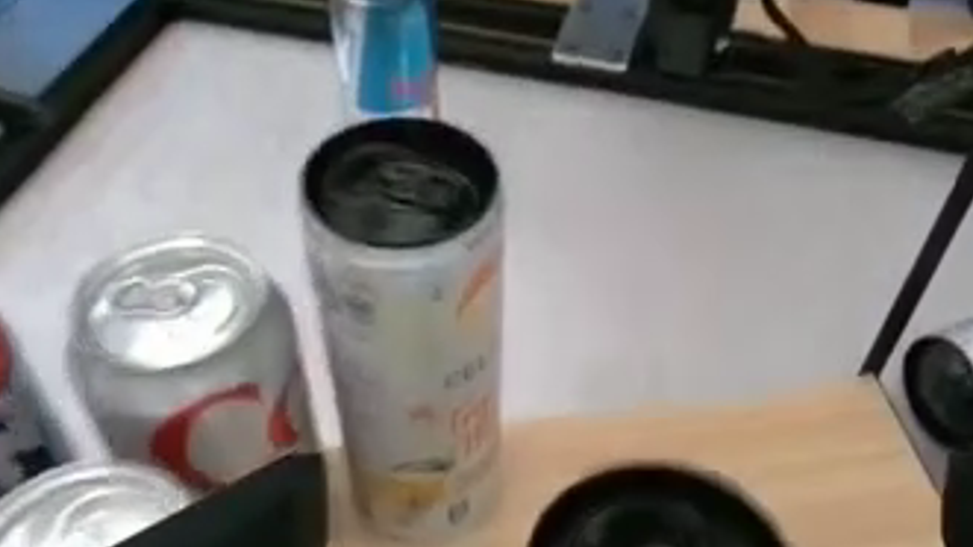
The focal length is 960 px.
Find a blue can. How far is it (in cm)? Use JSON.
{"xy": [377, 27], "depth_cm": 46.8}
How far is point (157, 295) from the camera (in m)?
0.273
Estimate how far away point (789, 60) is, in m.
0.638
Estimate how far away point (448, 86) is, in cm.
62.5
